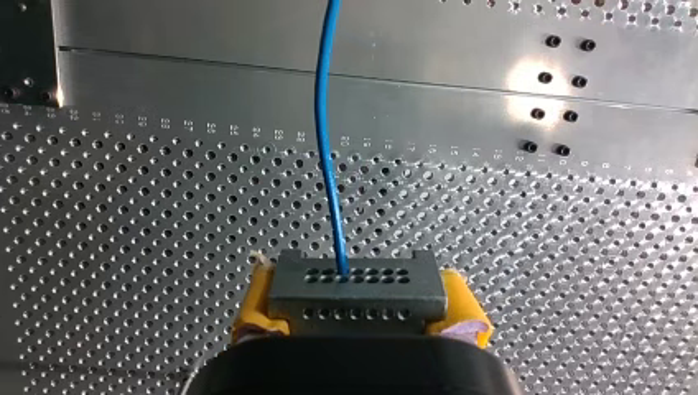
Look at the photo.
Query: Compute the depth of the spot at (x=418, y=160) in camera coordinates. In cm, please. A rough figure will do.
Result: 45
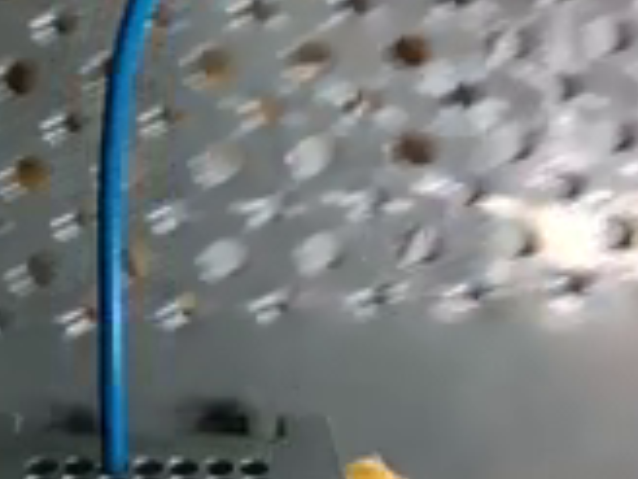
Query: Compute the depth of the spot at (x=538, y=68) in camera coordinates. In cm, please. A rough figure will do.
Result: 25
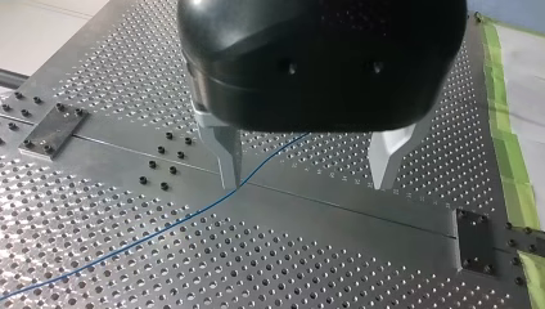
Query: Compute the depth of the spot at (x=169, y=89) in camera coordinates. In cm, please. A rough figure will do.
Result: 67
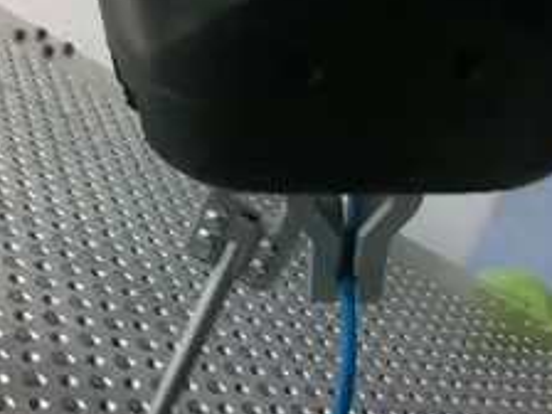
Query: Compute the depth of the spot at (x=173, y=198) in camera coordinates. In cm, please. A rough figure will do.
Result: 51
